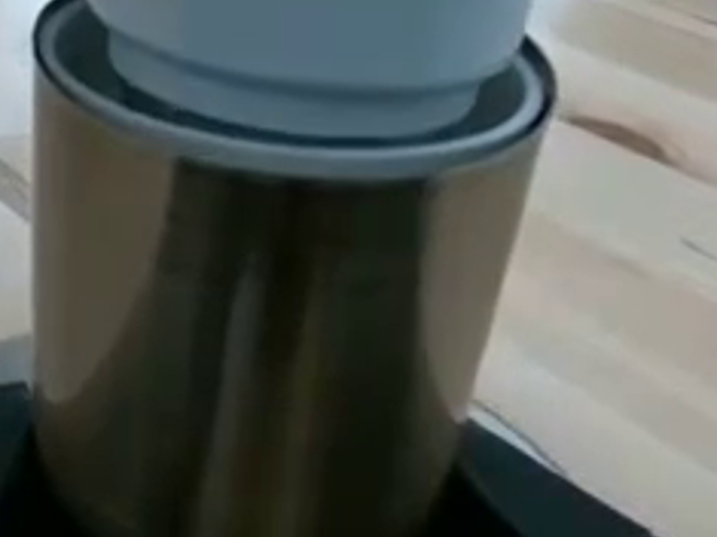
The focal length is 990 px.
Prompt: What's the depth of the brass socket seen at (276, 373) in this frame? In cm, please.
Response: 6.8cm, roughly.

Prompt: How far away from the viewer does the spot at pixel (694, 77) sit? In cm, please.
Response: Depth: 29.6cm.

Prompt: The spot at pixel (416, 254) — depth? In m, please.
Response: Close to 0.067m.

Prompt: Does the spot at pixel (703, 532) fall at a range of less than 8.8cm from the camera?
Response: Nope

